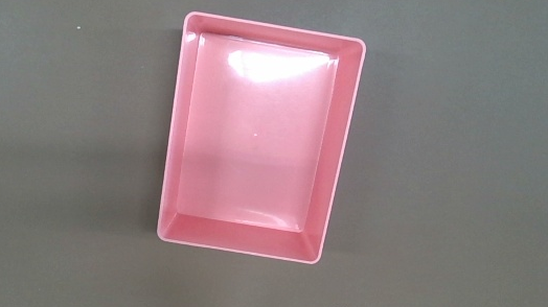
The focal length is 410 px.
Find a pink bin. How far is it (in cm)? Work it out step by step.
Position in the image: (170, 181)
Edges: (240, 252), (276, 25)
Apparent span = √((276 − 240)² + (252 − 25)²) = 230 px
True span ≈ 32.4 cm
Depth = focal length × true span / apparent span = 410 × 32.4 / 230 = 57.8 cm
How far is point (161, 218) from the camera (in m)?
0.581
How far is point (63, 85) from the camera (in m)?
0.643
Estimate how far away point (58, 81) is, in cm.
64.2
